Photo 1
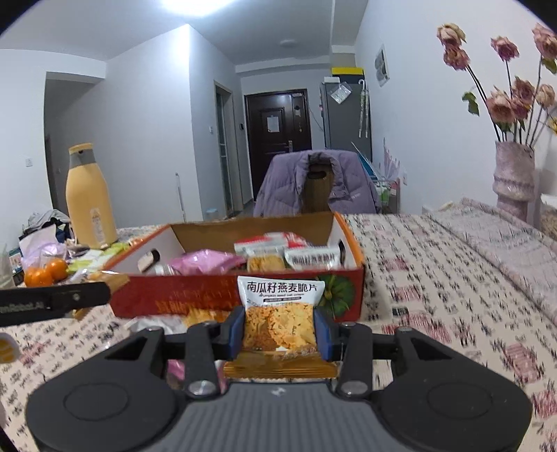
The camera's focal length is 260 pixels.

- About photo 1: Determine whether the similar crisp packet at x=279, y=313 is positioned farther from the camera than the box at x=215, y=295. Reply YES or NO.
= NO
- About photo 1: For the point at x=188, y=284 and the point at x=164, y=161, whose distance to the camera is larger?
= point at x=164, y=161
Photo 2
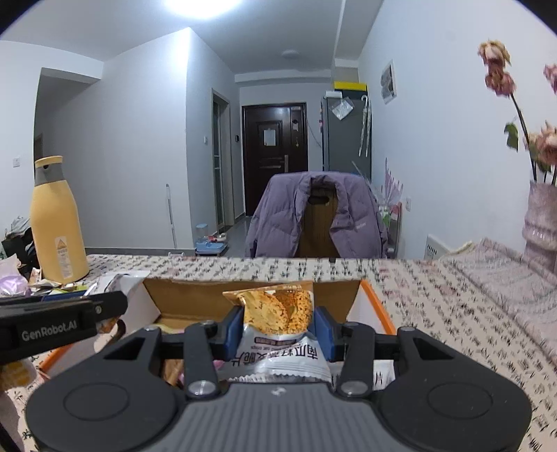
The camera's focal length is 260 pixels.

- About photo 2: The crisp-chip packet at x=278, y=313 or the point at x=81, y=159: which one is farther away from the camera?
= point at x=81, y=159
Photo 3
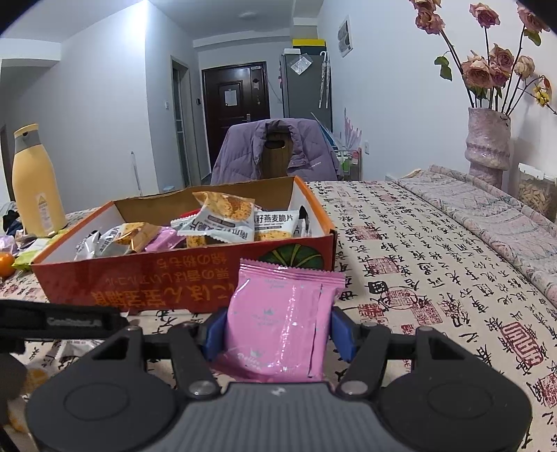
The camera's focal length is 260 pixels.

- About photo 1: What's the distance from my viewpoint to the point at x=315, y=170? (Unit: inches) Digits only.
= 48.8
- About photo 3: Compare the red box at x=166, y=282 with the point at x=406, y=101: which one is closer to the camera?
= red box at x=166, y=282
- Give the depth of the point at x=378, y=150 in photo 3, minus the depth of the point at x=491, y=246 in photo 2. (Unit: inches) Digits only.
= 38.2
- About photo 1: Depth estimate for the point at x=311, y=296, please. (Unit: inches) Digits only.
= 6.2
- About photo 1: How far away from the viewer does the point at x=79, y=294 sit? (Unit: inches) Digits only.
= 5.2
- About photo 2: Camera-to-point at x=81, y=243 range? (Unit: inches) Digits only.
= 20.2
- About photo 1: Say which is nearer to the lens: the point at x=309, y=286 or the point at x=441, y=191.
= point at x=309, y=286
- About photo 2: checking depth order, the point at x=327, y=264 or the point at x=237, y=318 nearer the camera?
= point at x=237, y=318
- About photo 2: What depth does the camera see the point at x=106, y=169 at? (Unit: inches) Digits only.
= 100.8
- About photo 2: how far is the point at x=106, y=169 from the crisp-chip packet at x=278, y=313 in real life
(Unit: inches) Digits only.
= 133.5
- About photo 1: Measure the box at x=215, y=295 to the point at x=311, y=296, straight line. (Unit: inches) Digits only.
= 5.6
